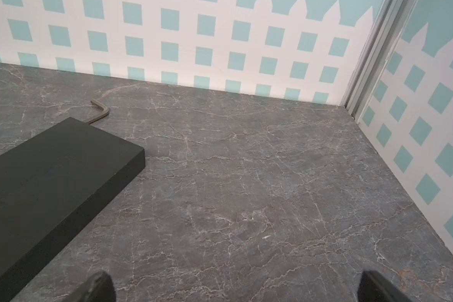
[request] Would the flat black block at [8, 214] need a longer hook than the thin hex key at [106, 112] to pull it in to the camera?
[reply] no
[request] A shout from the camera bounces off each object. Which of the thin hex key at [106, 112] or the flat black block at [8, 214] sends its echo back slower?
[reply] the thin hex key
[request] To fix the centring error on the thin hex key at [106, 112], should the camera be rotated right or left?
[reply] left
